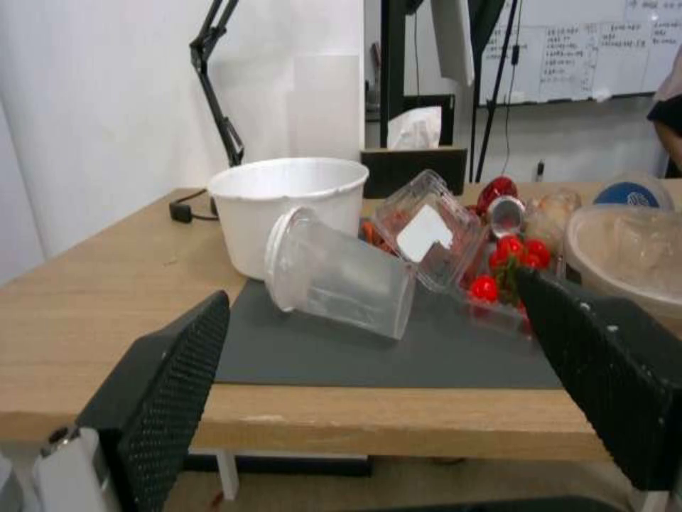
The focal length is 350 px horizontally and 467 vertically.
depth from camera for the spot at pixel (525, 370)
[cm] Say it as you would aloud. twenty-eight centimetres
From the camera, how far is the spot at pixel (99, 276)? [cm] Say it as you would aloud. forty-six centimetres
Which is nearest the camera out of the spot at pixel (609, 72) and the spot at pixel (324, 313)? the spot at pixel (324, 313)
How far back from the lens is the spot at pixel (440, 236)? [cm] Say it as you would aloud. forty-three centimetres
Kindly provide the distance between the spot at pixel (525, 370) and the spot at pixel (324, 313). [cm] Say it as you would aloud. seventeen centimetres
